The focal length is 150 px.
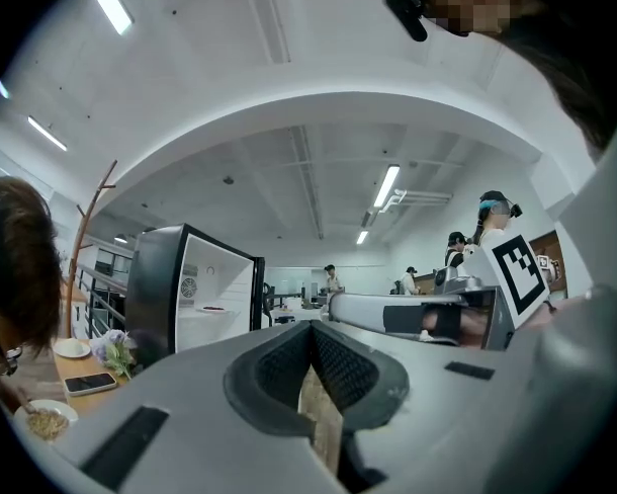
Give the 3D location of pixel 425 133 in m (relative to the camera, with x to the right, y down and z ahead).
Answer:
(1.747, -1.706, 1.645)

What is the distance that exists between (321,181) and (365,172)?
3.064 ft

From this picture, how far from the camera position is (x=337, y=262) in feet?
18.158

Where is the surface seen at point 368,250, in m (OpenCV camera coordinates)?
(2.271, 0.131, 5.549)

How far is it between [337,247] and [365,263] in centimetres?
121.2

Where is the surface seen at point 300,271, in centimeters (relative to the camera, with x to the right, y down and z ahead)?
(-27.4, 90.2, 547.5)

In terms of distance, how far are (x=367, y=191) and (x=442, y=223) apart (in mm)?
1854

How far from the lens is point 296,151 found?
2.351 m

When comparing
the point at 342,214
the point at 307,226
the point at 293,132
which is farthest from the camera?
the point at 307,226

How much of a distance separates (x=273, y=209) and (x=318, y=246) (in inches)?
94.63

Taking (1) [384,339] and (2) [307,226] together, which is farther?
(2) [307,226]

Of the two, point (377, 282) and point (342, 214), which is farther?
point (377, 282)

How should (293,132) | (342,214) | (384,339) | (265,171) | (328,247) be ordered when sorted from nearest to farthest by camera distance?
1. (384,339)
2. (293,132)
3. (265,171)
4. (342,214)
5. (328,247)

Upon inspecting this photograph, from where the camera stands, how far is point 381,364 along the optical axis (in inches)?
2.06

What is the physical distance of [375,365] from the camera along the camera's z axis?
0.172 ft

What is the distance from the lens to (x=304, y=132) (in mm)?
2002

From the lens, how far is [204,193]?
3205mm

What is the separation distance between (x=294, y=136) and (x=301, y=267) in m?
4.249

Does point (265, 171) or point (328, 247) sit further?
point (328, 247)

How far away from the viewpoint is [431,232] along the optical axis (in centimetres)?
315.8

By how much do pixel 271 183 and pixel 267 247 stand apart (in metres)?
3.058

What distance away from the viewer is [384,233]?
5.055 m

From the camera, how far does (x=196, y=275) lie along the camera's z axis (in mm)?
578
